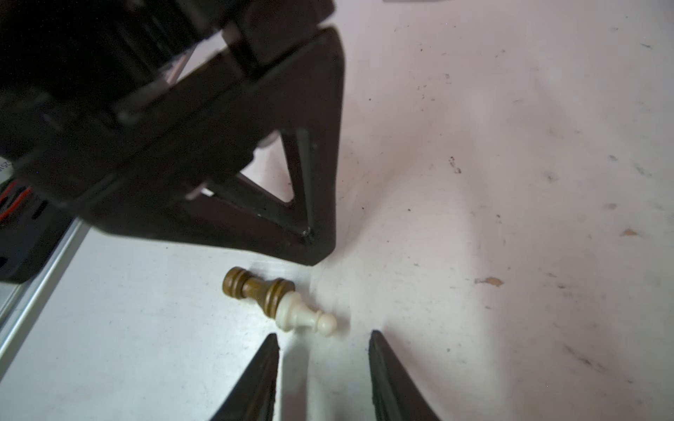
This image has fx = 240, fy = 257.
Query: Report the small white pawn's offset above or below the gripper's aim line in the tool frame. Reply in plain English.
Result: According to the wrist camera, the small white pawn sits relative to the claw's center line at 7 millimetres up.
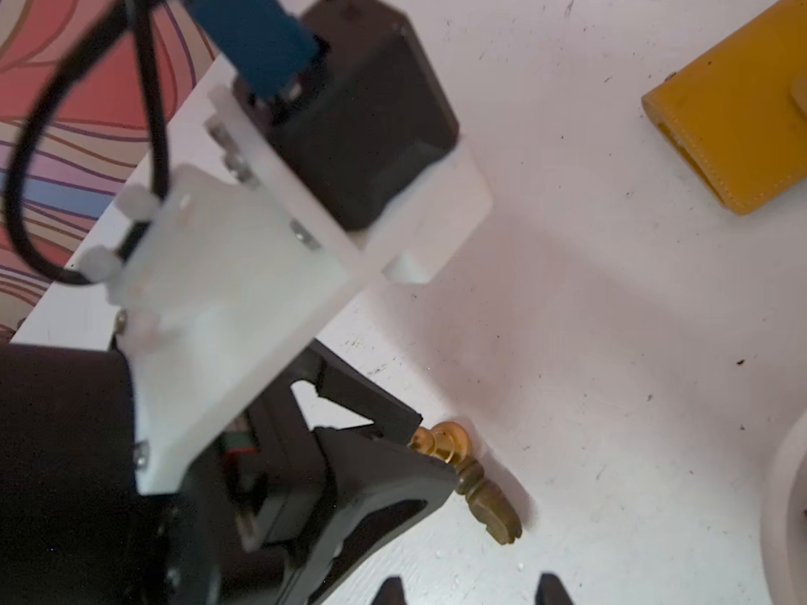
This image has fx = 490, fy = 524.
Query: Report the yellow wallet's offset above or below the gripper's aim line in the tool frame. Reply in plain English.
Result: According to the wrist camera, the yellow wallet sits relative to the claw's center line at 79 millimetres up.
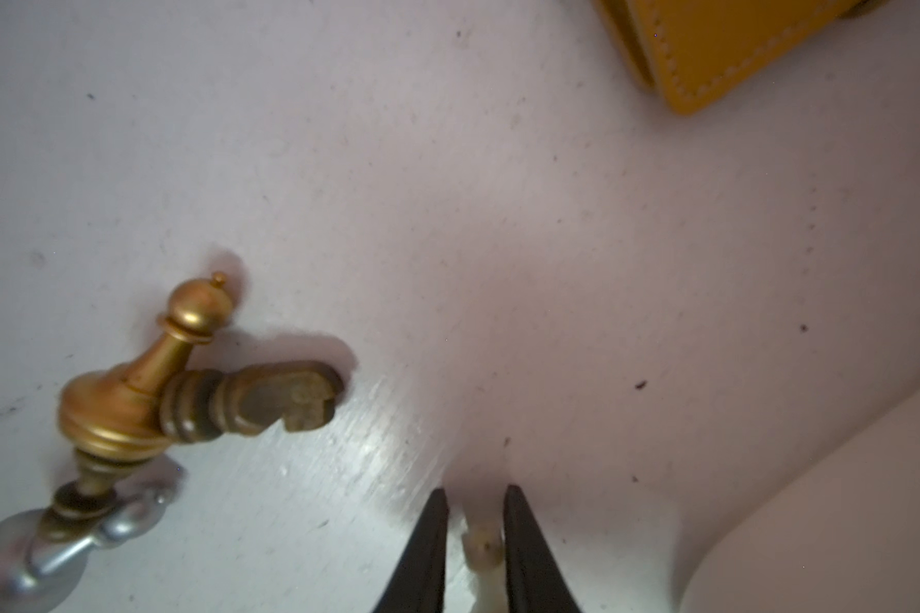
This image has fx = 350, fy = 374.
Query: Report the yellow stitched case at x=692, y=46's offset above or below the gripper's aim line in the tool frame. Reply in plain English.
Result: According to the wrist camera, the yellow stitched case sits relative to the claw's center line at 101 millimetres up.
